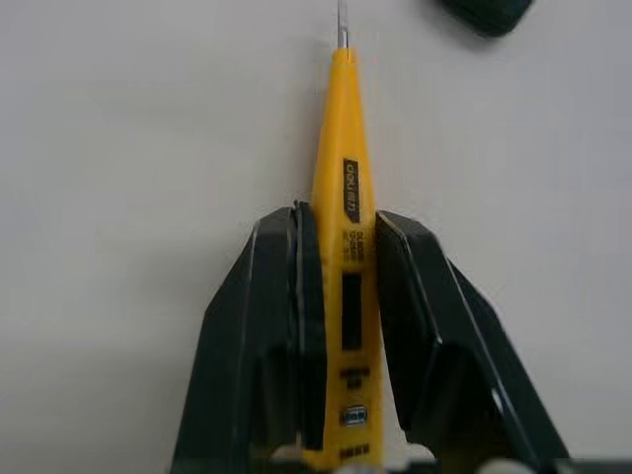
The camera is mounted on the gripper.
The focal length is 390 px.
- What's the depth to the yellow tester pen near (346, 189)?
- In camera coordinates, the yellow tester pen near (346, 189) has a depth of 3.7 inches.
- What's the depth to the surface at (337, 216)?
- In camera coordinates, the surface at (337, 216) has a depth of 3.5 inches.
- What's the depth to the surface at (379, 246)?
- In camera coordinates, the surface at (379, 246) has a depth of 3.5 inches.
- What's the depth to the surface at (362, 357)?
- In camera coordinates, the surface at (362, 357) has a depth of 3.3 inches.
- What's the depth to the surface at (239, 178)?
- In camera coordinates, the surface at (239, 178) has a depth of 3.8 inches.
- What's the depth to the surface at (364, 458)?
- In camera coordinates, the surface at (364, 458) has a depth of 3.2 inches.
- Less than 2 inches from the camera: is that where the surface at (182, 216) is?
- No.
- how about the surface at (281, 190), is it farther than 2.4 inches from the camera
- Yes.
